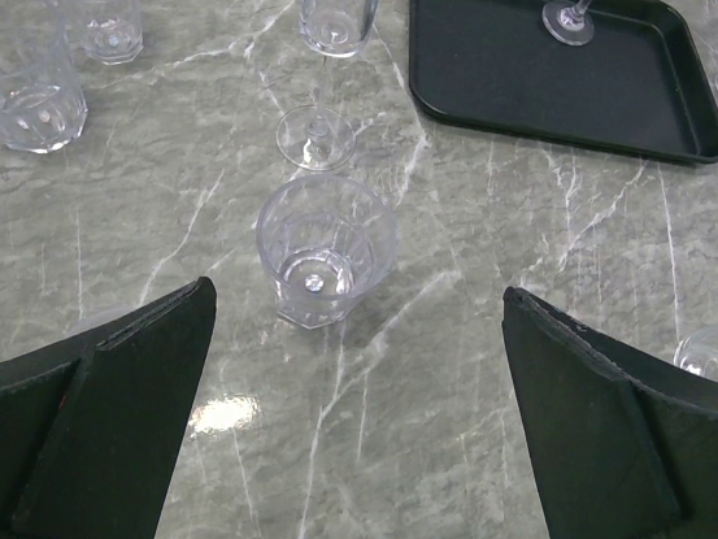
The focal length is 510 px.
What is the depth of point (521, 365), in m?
0.13
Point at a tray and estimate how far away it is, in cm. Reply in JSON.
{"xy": [629, 92], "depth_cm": 55.8}
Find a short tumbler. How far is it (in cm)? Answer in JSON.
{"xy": [325, 229], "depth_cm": 40.0}
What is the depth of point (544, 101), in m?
0.52
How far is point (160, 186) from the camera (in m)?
0.39
